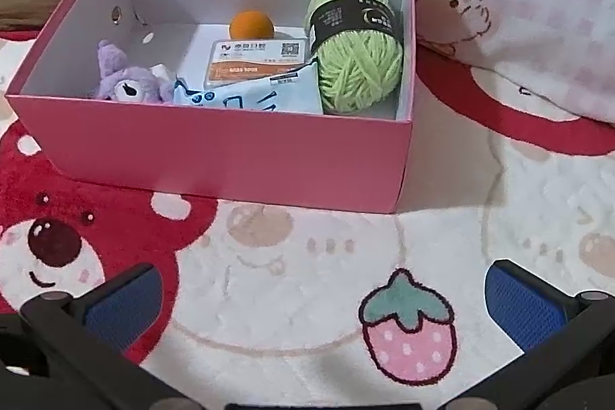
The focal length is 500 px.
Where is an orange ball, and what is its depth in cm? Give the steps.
Pixel: (251, 23)
Opposite edges: (229, 26), (272, 24)
Size in the image = sqrt((272 - 229)^2 + (26 - 24)^2) = 43 px
Real size ≈ 4.0 cm
Distance = focal length * real size / size in the image = 500 * 4.0 / 43 = 46.5 cm
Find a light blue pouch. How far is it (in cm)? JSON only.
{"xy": [256, 94], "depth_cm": 37.3}
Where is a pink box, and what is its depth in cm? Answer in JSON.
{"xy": [223, 151], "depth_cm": 32.5}
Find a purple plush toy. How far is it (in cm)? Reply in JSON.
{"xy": [128, 81], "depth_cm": 37.7}
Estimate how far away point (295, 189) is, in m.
0.351
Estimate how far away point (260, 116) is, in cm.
28.9
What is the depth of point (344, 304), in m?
0.323
